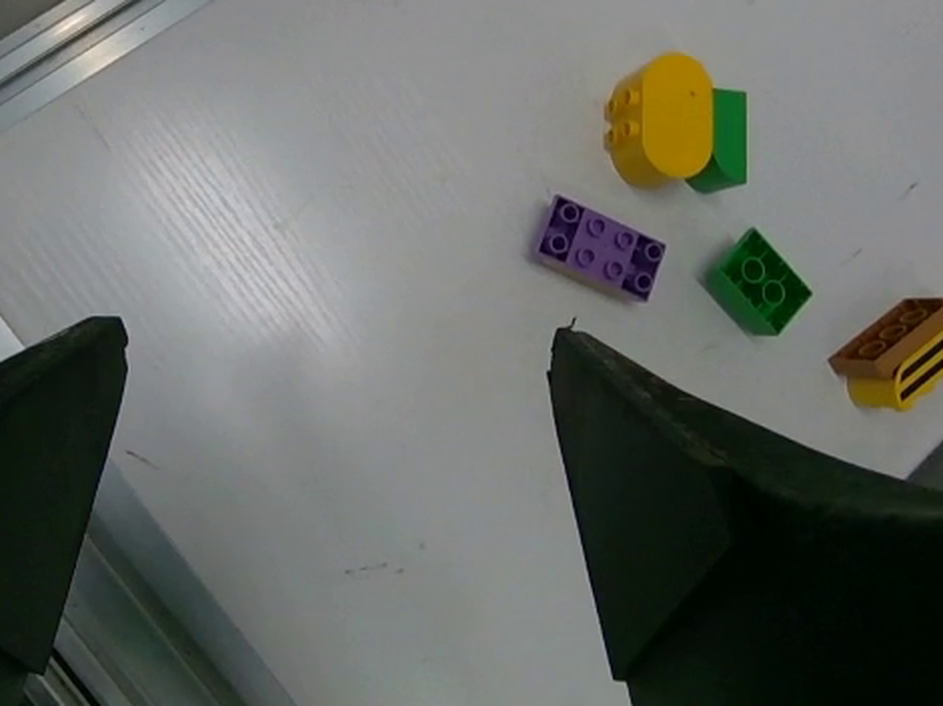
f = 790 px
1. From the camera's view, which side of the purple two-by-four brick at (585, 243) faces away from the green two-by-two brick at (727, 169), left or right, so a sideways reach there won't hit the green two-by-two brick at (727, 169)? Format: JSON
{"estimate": "left"}
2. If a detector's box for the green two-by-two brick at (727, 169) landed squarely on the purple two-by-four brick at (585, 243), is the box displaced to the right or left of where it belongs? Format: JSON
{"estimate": "left"}
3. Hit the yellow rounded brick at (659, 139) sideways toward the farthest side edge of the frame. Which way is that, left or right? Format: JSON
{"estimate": "left"}
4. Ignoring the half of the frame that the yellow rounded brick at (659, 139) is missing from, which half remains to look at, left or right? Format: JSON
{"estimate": "right"}
